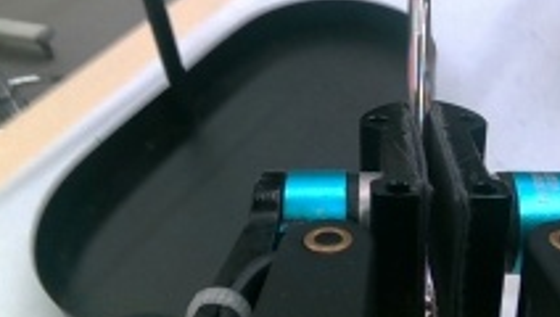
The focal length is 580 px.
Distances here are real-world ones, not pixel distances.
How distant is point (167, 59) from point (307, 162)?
0.349 feet

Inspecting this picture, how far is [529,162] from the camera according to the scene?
0.33 metres

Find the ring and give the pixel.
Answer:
(418, 27)

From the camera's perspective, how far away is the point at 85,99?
1.534 ft

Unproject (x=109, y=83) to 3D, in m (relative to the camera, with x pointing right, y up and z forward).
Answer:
(-0.132, 0.060, 0.478)

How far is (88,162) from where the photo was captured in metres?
0.35

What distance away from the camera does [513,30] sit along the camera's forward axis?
1.412 ft

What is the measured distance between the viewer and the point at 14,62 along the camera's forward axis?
1688 millimetres

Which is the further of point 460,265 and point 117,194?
point 117,194

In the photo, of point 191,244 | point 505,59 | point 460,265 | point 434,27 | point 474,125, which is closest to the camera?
point 460,265

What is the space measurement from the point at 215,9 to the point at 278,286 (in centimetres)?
48.7

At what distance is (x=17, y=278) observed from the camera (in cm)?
33.2

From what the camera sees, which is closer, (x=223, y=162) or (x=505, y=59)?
(x=223, y=162)

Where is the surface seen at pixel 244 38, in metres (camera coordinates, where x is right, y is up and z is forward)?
(-0.025, 0.089, 0.431)

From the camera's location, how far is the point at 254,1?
512 millimetres

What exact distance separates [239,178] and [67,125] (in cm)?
15.8

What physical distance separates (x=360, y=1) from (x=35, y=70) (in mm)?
1409

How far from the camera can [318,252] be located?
7.2cm
